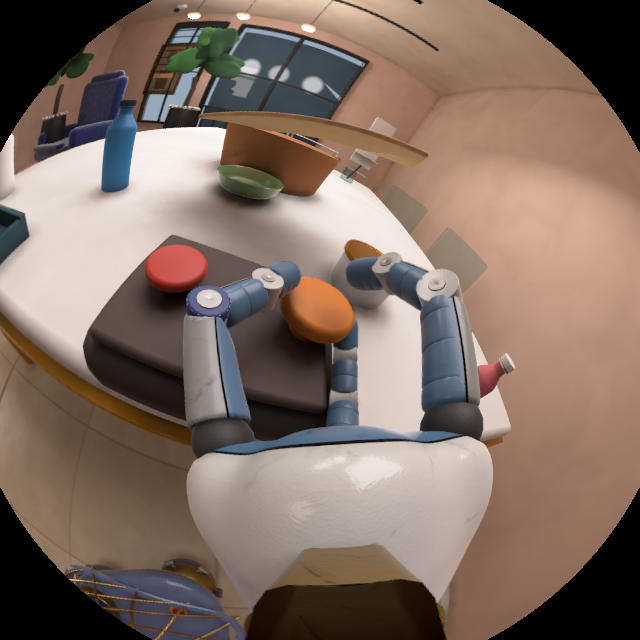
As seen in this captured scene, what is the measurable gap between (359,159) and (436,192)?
1445 millimetres

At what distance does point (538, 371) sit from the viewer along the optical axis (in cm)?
66.6

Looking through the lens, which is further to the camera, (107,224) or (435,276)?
(107,224)

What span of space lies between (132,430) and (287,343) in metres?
0.887

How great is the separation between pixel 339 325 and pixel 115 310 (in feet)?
0.472

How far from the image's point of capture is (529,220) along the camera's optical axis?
82.2cm

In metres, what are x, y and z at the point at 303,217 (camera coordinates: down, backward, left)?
(-0.253, -0.495, 0.041)

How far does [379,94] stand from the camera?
206.9 cm

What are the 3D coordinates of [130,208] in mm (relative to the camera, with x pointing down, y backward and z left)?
(-191, -236, 325)

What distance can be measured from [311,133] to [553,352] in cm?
129.9

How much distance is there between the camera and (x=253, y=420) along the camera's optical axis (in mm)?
118

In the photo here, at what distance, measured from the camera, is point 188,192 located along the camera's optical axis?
34.4 centimetres

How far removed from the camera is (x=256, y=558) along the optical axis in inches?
0.71

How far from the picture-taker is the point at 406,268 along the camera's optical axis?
0.290 ft

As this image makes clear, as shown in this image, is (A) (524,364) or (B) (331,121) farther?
(A) (524,364)

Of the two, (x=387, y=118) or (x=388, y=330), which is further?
(x=387, y=118)

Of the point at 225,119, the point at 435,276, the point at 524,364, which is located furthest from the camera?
the point at 524,364

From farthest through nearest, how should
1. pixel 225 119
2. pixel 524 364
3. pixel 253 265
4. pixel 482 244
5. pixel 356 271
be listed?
1. pixel 482 244
2. pixel 524 364
3. pixel 225 119
4. pixel 253 265
5. pixel 356 271

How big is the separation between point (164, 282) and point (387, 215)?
1338 mm

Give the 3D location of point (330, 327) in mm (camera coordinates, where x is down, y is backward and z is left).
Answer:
(4, -128, -6)

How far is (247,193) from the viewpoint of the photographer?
0.389 m

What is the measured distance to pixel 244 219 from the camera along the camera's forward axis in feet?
1.191

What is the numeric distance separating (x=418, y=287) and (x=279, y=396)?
92 millimetres
